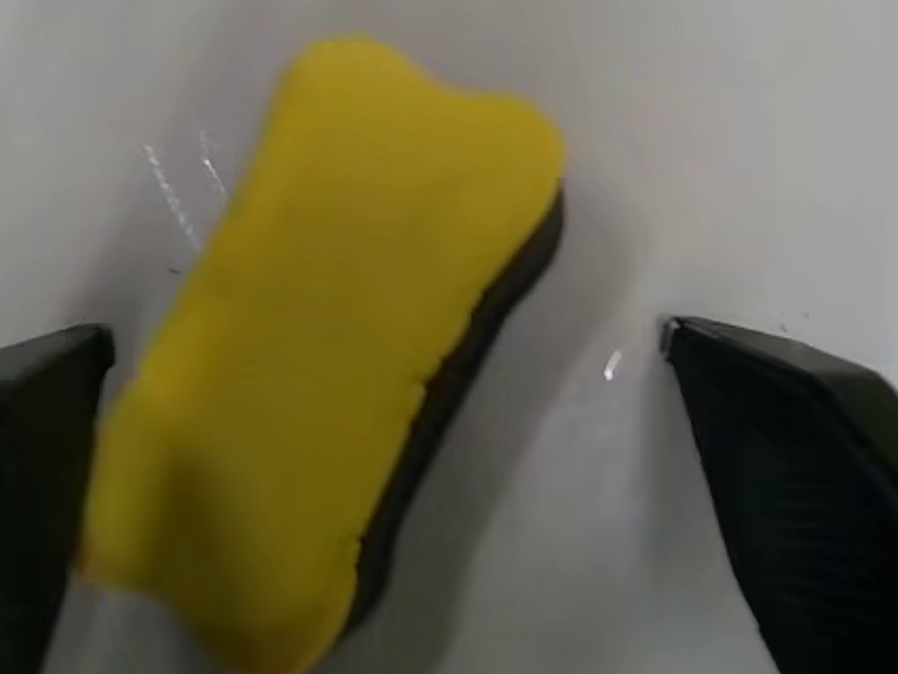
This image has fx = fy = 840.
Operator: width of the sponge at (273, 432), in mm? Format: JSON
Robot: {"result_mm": 35}
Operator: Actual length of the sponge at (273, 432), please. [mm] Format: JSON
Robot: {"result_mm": 65}
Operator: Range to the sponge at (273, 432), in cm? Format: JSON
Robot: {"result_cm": 8.8}
